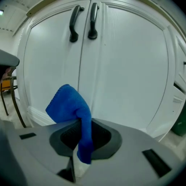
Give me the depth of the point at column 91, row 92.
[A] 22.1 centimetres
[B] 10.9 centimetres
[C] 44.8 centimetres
B
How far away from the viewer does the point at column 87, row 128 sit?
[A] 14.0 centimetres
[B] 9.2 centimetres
B
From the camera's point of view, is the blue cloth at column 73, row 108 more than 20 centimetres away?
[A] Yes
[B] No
B
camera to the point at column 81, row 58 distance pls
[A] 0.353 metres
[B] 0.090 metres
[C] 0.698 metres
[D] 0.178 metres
B
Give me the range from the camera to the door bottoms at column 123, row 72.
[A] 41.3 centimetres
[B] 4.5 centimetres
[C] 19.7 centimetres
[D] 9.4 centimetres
D
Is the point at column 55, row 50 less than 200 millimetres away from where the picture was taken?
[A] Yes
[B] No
A
